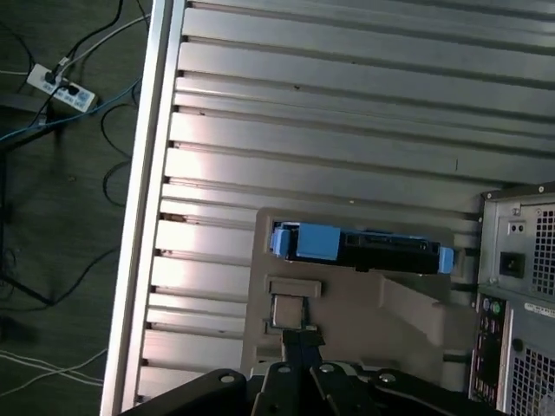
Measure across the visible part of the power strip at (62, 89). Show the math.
Actual size: about 23.8 cm
Endpoints: (31, 72), (92, 105)
Size in pixels = sqrt((92 - 31)^2 + (105 - 72)^2) = 69 px
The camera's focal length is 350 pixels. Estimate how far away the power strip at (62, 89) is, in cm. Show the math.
Distance from the camera = focal length * actual size / size in pixels = 350 * 23.8 / 69 = 120.7 cm
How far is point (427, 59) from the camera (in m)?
0.384
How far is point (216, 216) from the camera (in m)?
0.375
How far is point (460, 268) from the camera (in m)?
0.380
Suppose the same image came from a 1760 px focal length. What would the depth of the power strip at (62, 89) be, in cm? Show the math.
Distance from the camera = focal length * actual size / size in pixels = 1760 * 23.8 / 69 = 607.1 cm
